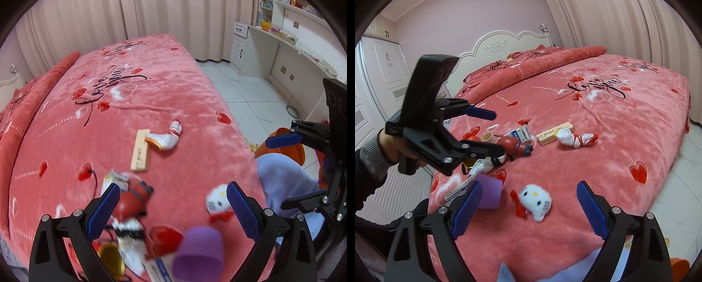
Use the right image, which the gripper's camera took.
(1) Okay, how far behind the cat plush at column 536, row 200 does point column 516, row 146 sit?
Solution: 106 mm
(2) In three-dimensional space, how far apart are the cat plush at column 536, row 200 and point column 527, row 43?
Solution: 2299 mm
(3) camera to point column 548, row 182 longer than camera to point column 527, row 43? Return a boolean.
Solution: false
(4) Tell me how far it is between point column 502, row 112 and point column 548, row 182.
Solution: 410 mm
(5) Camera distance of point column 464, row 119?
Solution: 693 mm
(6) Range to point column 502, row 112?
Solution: 556 mm
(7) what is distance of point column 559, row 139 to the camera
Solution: 267 mm
